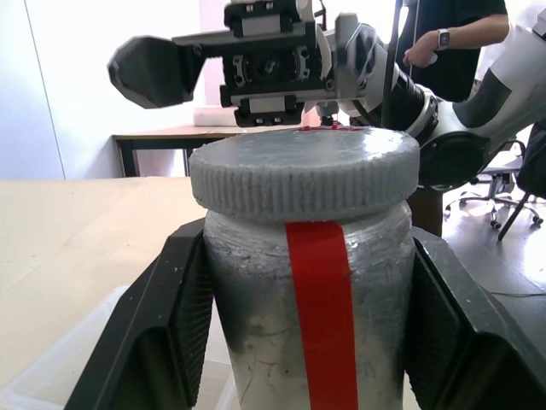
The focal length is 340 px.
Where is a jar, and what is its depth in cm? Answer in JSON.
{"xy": [311, 324], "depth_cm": 6.5}
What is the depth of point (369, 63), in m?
0.208
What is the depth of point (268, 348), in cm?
7.1
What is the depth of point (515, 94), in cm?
28.1
